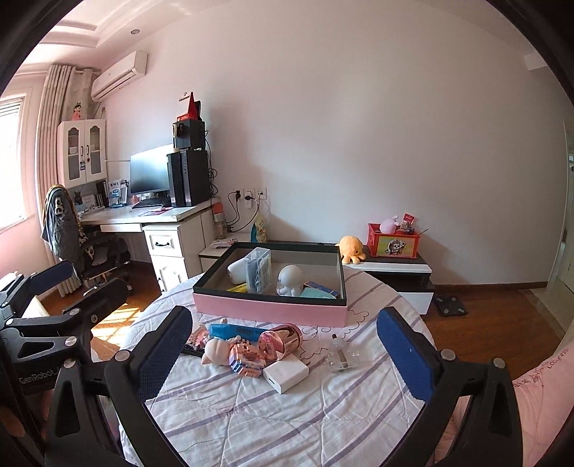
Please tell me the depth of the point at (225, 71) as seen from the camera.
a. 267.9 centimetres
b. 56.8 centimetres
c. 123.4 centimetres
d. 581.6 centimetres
c. 123.4 centimetres
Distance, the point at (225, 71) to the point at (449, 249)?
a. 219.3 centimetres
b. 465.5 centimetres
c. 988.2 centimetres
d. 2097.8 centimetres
a. 219.3 centimetres
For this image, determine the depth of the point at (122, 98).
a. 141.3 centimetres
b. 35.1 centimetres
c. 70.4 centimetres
a. 141.3 centimetres
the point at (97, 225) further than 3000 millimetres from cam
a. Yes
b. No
b. No
